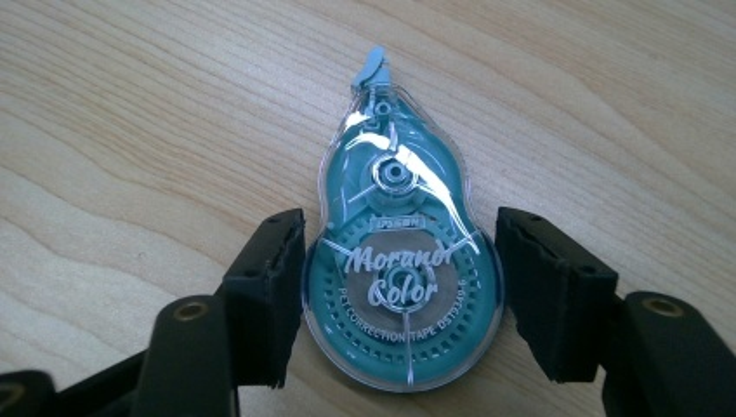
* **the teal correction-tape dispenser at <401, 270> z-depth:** 3.7 inches
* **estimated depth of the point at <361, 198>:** 3.6 inches
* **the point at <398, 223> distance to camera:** 3.8 inches
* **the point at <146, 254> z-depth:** 4.4 inches
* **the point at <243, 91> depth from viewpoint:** 4.8 inches
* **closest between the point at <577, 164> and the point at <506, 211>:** the point at <506, 211>
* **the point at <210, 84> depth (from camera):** 4.8 inches
